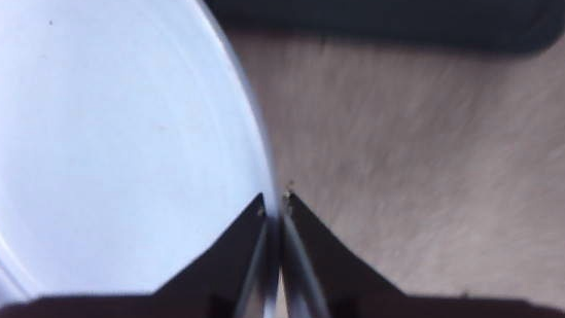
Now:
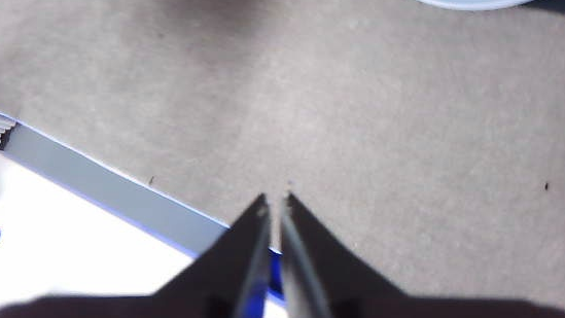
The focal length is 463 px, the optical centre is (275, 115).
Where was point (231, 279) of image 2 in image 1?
on the gripper
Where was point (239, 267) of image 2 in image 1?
on the gripper
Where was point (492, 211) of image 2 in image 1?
out of view
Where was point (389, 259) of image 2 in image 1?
out of view
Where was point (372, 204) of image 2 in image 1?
out of view
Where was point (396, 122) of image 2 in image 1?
hidden
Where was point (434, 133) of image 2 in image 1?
hidden
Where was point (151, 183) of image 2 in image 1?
out of view
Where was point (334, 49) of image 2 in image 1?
hidden
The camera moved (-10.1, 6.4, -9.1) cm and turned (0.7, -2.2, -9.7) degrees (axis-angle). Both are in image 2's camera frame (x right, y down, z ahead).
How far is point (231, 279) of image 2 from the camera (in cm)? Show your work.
In image 1: it moves with the camera, so can't triangulate
Depth by eye ≈ 8.4 cm
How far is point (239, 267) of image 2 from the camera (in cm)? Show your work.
In image 1: it moves with the camera, so can't triangulate
Depth by eye ≈ 8.8 cm
